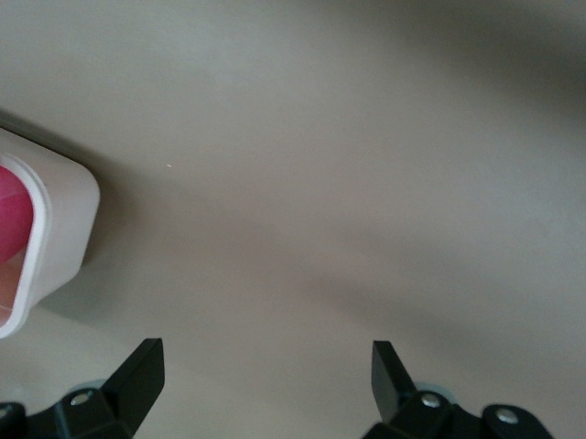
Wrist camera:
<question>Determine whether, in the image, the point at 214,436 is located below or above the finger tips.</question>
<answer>below</answer>
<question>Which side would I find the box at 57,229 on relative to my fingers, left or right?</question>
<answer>left</answer>
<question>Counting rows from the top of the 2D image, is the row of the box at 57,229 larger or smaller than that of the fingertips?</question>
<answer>smaller</answer>
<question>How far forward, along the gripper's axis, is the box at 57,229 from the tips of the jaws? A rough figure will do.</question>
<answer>~25 centimeters</answer>
